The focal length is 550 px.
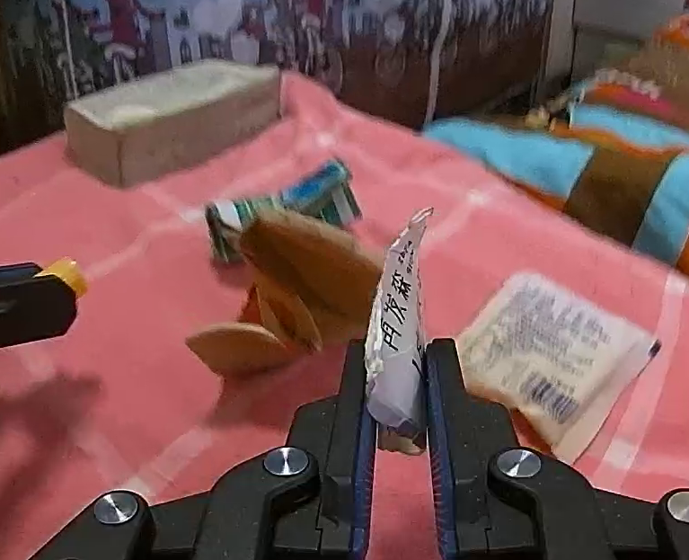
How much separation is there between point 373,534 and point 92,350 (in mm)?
118

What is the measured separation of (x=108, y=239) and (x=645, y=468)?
0.24 m

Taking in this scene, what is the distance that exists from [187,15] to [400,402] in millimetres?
773

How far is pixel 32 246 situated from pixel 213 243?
0.333ft

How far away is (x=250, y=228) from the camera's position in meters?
0.17

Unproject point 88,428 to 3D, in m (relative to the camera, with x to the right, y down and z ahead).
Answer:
(-0.081, 0.049, 0.158)

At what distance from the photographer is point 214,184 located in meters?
0.28

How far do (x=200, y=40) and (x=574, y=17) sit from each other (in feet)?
5.14

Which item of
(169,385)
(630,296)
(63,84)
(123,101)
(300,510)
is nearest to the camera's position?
(300,510)

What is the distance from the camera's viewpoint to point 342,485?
7.9 cm

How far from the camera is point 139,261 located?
23.2 cm

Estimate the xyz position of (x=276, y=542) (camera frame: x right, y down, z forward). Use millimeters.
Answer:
(-10, 37, 71)

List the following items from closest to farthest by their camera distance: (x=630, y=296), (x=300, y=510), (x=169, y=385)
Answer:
(x=300, y=510)
(x=169, y=385)
(x=630, y=296)

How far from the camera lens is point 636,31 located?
1.61m

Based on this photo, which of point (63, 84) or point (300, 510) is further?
point (63, 84)

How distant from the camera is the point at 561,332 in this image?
7.25 inches

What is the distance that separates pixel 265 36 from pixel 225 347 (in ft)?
2.58

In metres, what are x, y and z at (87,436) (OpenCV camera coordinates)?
(-0.080, 0.050, 0.156)

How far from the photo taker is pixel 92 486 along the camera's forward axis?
14.1 cm

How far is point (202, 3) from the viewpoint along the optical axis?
28.39 inches

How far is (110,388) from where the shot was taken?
172mm

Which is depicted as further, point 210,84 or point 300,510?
point 210,84

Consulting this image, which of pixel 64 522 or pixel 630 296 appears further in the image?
pixel 630 296
